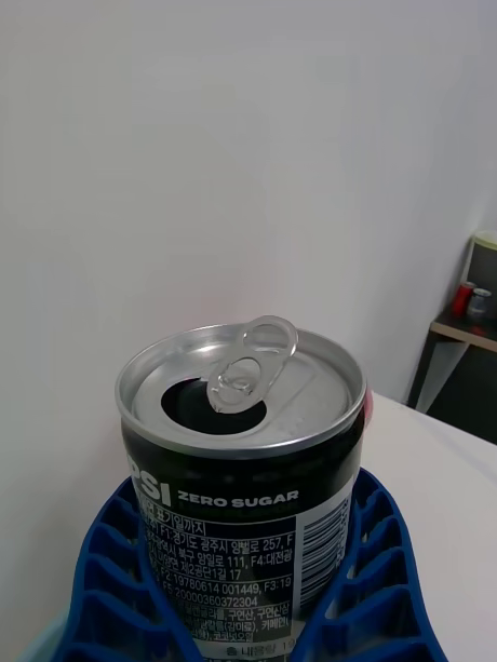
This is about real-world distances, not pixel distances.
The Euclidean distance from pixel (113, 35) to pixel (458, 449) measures 25.6 inches.
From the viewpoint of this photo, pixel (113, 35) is 9.2 inches away.
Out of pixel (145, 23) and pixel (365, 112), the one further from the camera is pixel (365, 112).
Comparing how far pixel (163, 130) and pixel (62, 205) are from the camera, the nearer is pixel (62, 205).
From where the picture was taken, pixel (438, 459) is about 23.9 inches away.
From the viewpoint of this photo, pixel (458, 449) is 24.7 inches away.
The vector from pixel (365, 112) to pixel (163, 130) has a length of 12.5 inches.
